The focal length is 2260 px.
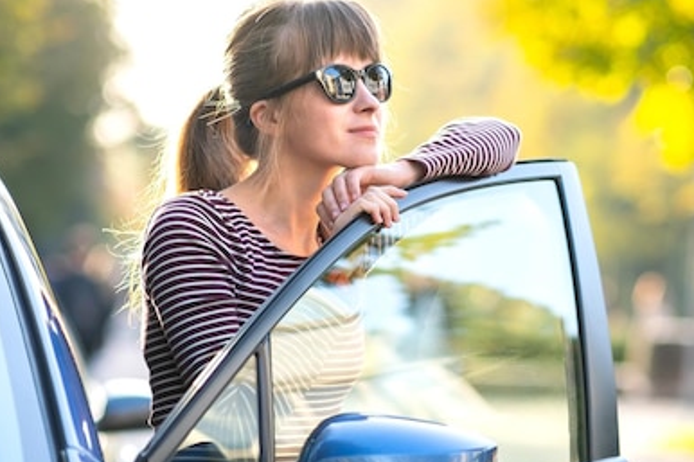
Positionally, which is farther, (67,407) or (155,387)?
(155,387)

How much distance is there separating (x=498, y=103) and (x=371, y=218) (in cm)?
4740

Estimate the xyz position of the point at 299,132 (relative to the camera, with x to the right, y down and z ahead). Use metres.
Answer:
(-0.08, -0.16, 3.64)

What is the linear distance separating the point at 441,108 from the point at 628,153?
9295 millimetres

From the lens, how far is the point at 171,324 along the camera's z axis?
334 cm

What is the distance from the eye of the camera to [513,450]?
349cm

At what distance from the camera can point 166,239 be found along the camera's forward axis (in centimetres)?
340

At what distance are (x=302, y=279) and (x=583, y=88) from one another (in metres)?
23.5

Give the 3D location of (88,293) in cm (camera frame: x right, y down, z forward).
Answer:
(-268, 65, 2347)

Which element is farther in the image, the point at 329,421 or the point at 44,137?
the point at 44,137

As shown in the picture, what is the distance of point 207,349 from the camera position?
3296 millimetres

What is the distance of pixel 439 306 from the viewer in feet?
11.3

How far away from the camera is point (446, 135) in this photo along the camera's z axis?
350cm

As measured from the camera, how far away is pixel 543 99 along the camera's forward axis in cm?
4918

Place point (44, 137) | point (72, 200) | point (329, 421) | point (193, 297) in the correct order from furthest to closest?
point (72, 200), point (44, 137), point (193, 297), point (329, 421)

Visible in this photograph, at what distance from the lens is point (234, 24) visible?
380 centimetres

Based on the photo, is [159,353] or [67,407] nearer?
[67,407]

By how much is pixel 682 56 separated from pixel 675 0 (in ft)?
3.54

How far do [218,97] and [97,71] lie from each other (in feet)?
153

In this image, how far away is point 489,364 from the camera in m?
3.51

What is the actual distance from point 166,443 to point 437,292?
727mm

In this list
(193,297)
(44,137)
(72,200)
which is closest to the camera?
(193,297)

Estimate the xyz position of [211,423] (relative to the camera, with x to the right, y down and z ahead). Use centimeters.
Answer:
(-17, 25, 290)
